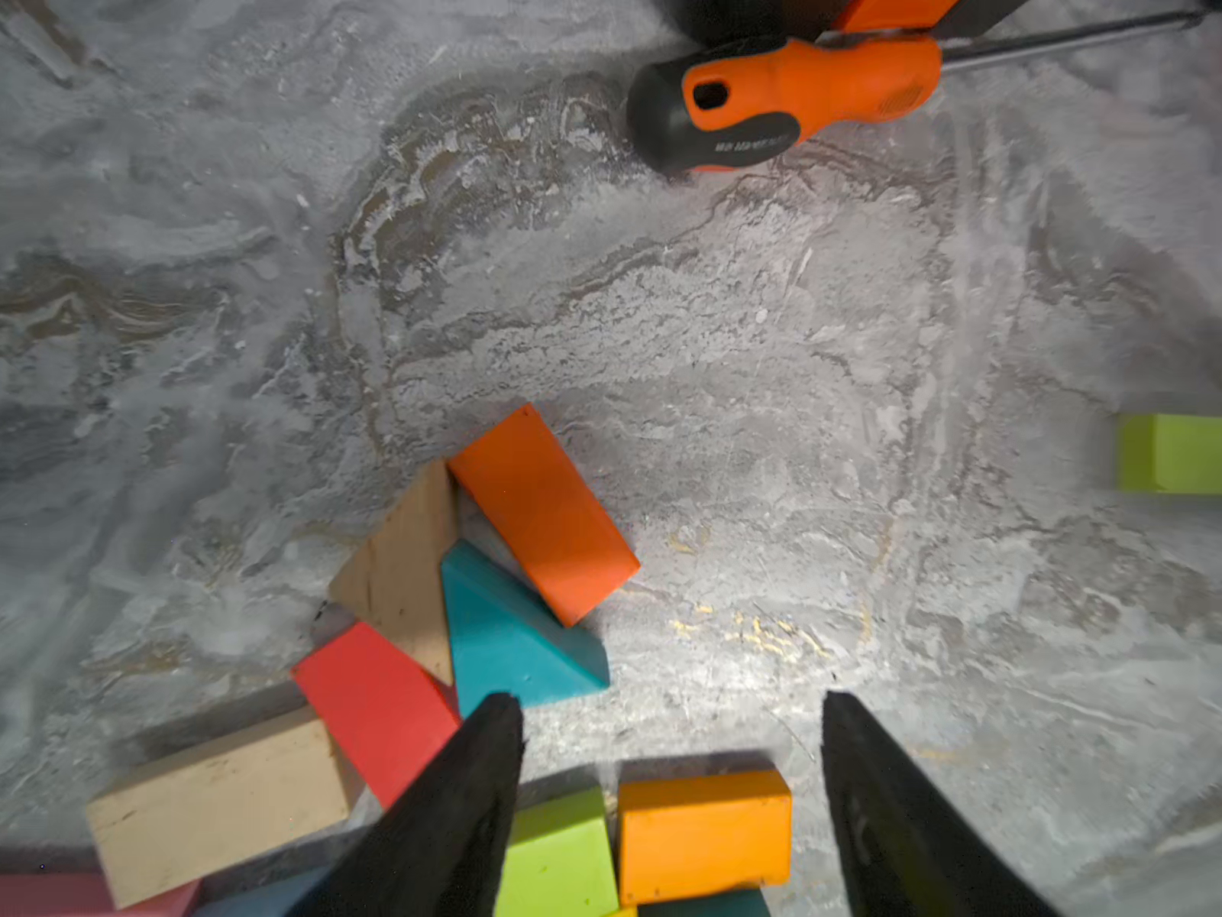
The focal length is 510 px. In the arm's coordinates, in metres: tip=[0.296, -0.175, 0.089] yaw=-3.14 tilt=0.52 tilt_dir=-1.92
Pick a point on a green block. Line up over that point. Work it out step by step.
Green block: at (1181, 453)
Spot straight below the gripper: (627, 594)
Offset right in the image ≈ 0.215 m
Offset up in the image ≈ 0.045 m
Image right, in the arm's axes = (cos(yaw), sin(yaw)) = (cos(-3.14), sin(-3.14)) = (-1.000, -0.002)
Image up, in the arm's axes = (-sin(yaw), cos(yaw)) = (0.002, -1.000)
Move = offset right × image right + offset up × image up = 0.215 × (-1.000, -0.002) + 0.045 × (0.002, -1.000) = (-0.215, -0.045) m
Target = tip + move = (0.296, -0.175) + (-0.215, -0.045) = (0.081, -0.220) m
Distance to move = √((-0.215)² + (-0.045)²) = 0.220 m
Already lined up (within 0.02 m)? 0.220 ≥ 0.02, so no
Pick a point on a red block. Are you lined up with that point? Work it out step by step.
Red block: at (386, 711)
Spot straight below the gripper: (627, 594)
Offset right in the image ≈ -0.072 m
Offset up in the image ≈ -0.025 m
Image right, in the arm's axes = (cos(yaw), sin(yaw)) = (cos(-3.14), sin(-3.14)) = (-1.000, -0.002)
Image up, in the arm's axes = (-sin(yaw), cos(yaw)) = (0.002, -1.000)
Move = offset right × image right + offset up × image up = -0.072 × (-1.000, -0.002) + (-0.025) × (0.002, -1.000) = (0.072, 0.025) m
Target = tip + move = (0.296, -0.175) + (0.072, 0.025) = (0.368, -0.150) m
Distance to move = √(0.072² + 0.025²) = 0.076 m
Lined up (within 0.02 m)? 0.076 ≥ 0.02, so no
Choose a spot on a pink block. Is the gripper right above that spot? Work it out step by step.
Pink block: at (70, 889)
Spot straight below the gripper: (627, 594)
Offset right in the image ≈ -0.158 m
Offset up in the image ≈ -0.071 m
Image right, in the arm's axes = (cos(yaw), sin(yaw)) = (cos(-3.14), sin(-3.14)) = (-1.000, -0.002)
Image up, in the arm's axes = (-sin(yaw), cos(yaw)) = (0.002, -1.000)
Move = offset right × image right + offset up × image up = -0.158 × (-1.000, -0.002) + (-0.071) × (0.002, -1.000) = (0.158, 0.071) m
Target = tip + move = (0.296, -0.175) + (0.158, 0.071) = (0.454, -0.104) m
Distance to move = √(0.158² + 0.071²) = 0.173 m
Lined up (within 0.02 m)? 0.173 ≥ 0.02, so no
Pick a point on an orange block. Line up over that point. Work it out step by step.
Orange block: at (702, 829)
Spot straight below the gripper: (627, 594)
Offset right in the image ≈ 0.024 m
Offset up in the image ≈ -0.071 m
Image right, in the arm's axes = (cos(yaw), sin(yaw)) = (cos(-3.14), sin(-3.14)) = (-1.000, -0.002)
Image up, in the arm's axes = (-sin(yaw), cos(yaw)) = (0.002, -1.000)
Move = offset right × image right + offset up × image up = 0.024 × (-1.000, -0.002) + (-0.071) × (0.002, -1.000) = (-0.024, 0.071) m
Target = tip + move = (0.296, -0.175) + (-0.024, 0.071) = (0.272, -0.104) m
Distance to move = √((-0.024)² + 0.071²) = 0.075 m
Already lined up (within 0.02 m)? 0.075 ≥ 0.02, so no
